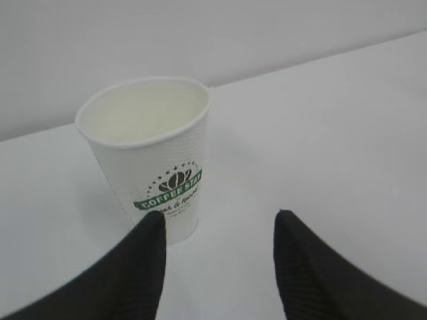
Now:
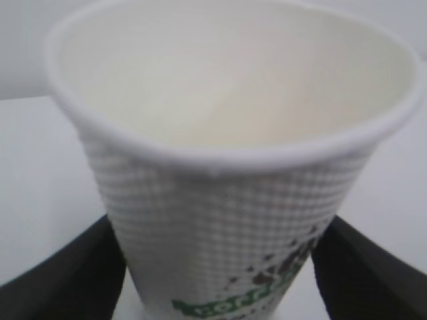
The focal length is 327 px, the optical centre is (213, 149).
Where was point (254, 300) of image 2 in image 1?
[165, 200]
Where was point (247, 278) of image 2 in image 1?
[155, 186]
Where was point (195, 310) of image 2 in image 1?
[142, 204]
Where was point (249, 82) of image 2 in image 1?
[162, 114]
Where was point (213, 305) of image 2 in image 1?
[148, 200]
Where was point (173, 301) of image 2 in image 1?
[134, 203]
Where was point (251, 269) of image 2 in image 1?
[155, 182]
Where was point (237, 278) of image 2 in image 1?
[151, 186]
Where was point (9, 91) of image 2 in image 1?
[31, 133]
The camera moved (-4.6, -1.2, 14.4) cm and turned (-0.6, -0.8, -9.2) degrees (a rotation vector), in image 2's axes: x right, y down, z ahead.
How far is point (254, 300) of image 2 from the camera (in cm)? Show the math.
Same point in image 1: (165, 200)
Lens distortion: small
Without the rotation = (165, 200) rotated by (0.6, 0.8, 9.2) degrees = (162, 188)
Parallax in y = 188 - 300 = -112 px
Pixels from centre = 188 - 149 = 39 px
Depth = (focal length * move down - pixels from centre * move ahead) / parallax = (327 * (-1.2) - 39 * 14.4) / (-112) = (-392.4 - 561.6) / (-112) = -954 / (-112) = 8.5 cm
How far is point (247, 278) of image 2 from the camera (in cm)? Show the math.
Same point in image 1: (155, 186)
Lens distortion: small
Without the rotation = (155, 186) rotated by (0.6, 0.8, 9.2) degrees = (155, 173)
Parallax in y = 173 - 278 = -105 px
Pixels from centre = 173 - 149 = 24 px
Depth = (focal length * move down - pixels from centre * move ahead) / parallax = (327 * (-1.2) - 24 * 14.4) / (-105) = (-392.4 - 345.6) / (-105) = -738 / (-105) = 7.0 cm
